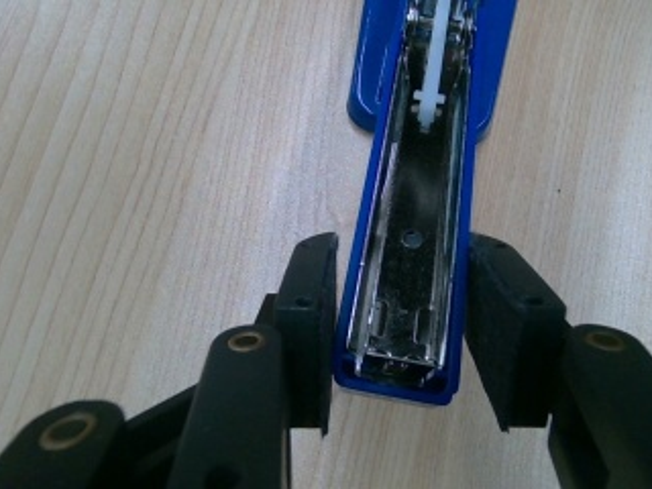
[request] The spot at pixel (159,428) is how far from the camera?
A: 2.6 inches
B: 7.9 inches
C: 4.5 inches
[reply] A
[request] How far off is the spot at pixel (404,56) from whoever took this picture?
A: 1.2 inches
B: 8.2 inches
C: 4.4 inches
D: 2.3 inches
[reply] C
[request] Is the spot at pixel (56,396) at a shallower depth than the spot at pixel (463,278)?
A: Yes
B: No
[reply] B
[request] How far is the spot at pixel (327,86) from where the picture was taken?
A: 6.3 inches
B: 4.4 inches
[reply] A
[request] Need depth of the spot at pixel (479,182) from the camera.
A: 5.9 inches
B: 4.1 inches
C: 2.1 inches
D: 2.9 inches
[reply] A
